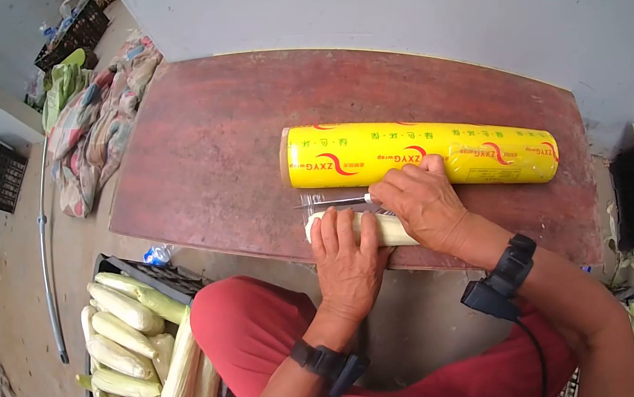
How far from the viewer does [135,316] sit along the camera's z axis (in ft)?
1.250

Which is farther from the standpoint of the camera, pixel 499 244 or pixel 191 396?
pixel 191 396

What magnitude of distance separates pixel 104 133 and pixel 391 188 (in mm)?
971

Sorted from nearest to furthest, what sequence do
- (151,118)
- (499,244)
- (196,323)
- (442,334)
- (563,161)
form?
1. (499,244)
2. (196,323)
3. (563,161)
4. (151,118)
5. (442,334)

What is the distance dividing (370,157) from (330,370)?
27.1cm

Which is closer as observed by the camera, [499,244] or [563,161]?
[499,244]

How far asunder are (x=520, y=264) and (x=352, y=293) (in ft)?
0.656

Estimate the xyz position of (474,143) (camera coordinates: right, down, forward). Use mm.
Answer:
(206, -74, 325)

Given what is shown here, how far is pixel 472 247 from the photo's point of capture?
10.22 inches

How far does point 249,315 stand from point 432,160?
0.932 feet

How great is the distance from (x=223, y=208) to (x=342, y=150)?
216 millimetres

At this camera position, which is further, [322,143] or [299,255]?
[299,255]

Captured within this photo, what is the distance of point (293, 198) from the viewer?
42.5 cm

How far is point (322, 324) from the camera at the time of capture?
32.8 cm

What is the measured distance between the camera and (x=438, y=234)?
278 millimetres

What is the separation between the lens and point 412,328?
23.75 inches

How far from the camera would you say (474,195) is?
15.36 inches

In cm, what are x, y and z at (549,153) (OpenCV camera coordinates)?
(34.1, -6.9, 31.0)

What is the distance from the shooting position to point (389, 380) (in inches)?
22.70

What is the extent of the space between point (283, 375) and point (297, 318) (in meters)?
0.097

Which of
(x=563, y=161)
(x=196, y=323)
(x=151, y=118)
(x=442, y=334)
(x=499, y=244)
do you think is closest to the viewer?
(x=499, y=244)

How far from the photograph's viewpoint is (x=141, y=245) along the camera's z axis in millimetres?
741

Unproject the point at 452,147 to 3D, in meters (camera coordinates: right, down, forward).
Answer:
(0.172, -0.066, 0.327)
